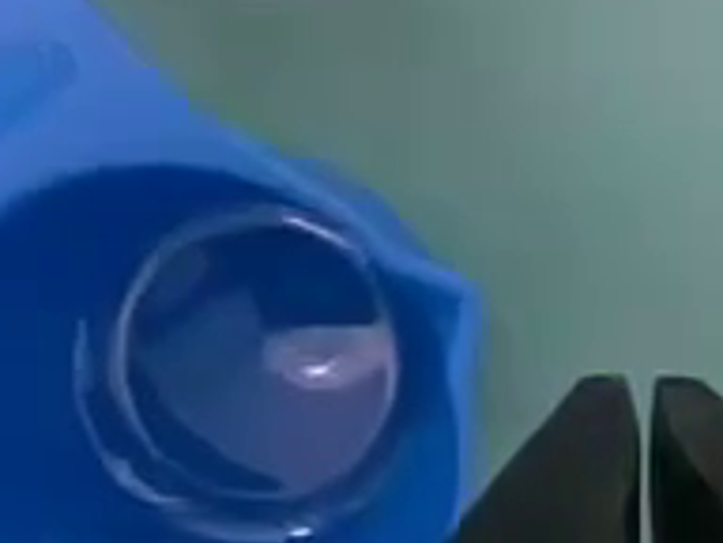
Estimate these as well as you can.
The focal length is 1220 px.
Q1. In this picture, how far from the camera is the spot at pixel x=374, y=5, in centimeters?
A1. Around 18.3 centimeters.

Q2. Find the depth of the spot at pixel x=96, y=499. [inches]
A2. Its depth is about 7.3 inches.

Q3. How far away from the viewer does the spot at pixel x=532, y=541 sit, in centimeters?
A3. The spot at pixel x=532, y=541 sits about 7.3 centimeters away.

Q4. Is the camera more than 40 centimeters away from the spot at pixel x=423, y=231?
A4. no

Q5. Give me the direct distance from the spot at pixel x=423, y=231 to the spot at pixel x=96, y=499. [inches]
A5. Roughly 2.4 inches.

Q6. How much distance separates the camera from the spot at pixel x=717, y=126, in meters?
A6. 0.179 meters, roughly.

